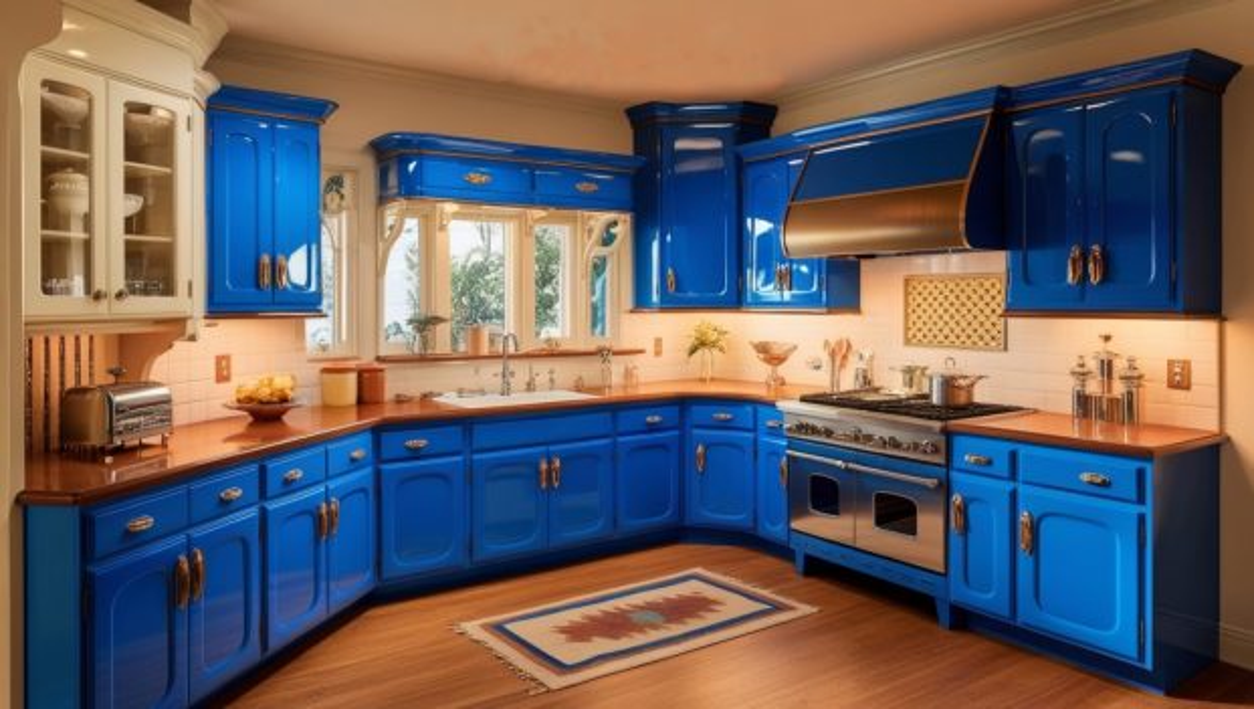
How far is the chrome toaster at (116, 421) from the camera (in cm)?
300.2
